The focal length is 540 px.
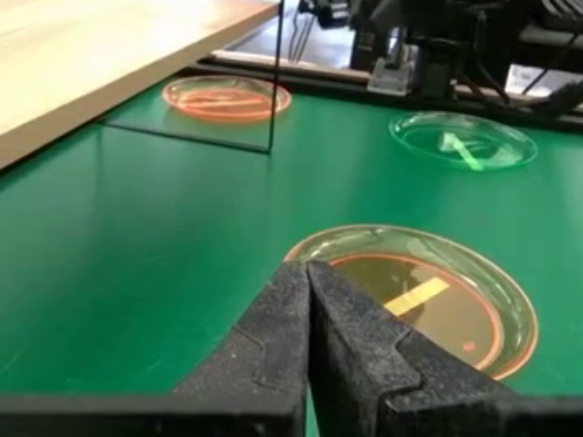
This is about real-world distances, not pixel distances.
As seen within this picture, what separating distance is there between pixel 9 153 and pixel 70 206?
263 mm

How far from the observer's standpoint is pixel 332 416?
0.273ft

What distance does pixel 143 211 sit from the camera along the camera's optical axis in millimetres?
436

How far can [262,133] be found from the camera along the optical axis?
2.003 feet

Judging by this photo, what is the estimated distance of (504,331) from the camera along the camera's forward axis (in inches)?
13.59

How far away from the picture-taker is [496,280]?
0.393 meters

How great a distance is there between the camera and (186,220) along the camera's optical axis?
42.9cm

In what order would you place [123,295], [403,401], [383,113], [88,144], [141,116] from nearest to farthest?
[403,401], [123,295], [88,144], [141,116], [383,113]

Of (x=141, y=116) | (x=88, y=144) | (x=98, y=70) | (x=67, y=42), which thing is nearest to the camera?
(x=98, y=70)

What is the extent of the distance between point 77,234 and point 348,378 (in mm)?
366

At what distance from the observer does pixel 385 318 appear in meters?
0.080

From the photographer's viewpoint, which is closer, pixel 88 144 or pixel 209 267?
pixel 209 267

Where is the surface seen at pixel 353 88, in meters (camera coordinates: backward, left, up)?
(-0.746, -0.084, 0.181)

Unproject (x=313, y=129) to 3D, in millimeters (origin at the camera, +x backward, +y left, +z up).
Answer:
(-632, -25, 104)

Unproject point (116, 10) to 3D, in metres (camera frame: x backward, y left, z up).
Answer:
(-0.392, 0.133, 0.157)

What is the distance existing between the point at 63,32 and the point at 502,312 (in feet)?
1.096

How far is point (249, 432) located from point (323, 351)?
0.050m

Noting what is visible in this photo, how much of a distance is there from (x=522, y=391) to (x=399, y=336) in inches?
10.56

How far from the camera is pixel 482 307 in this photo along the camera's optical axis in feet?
1.199

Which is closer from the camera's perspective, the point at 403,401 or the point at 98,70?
the point at 403,401

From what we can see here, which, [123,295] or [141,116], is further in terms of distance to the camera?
[141,116]

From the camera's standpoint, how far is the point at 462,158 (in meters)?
0.589
